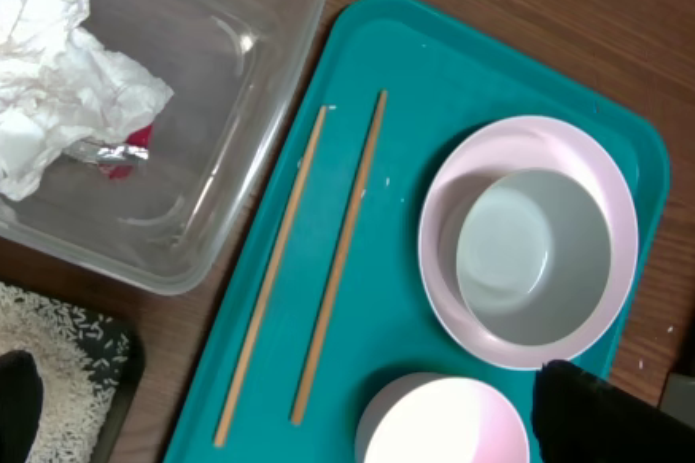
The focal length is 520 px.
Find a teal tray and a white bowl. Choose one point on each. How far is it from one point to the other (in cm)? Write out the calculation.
Teal tray: pixel (463, 83), depth ≈ 38.9 cm
White bowl: pixel (533, 242), depth ≈ 39.4 cm
Gap in the image plane ≈ 13.3 cm
Depth gap = 39.4 - 38.9 = 0.5 cm
Straight-line distance = sqrt(gap in the image plane^2 + depth gap^2) = sqrt(13.3^2 + 0.5^2) = 13.3 cm
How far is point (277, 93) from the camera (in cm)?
25.6
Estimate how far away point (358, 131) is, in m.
0.370
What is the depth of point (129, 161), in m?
0.302
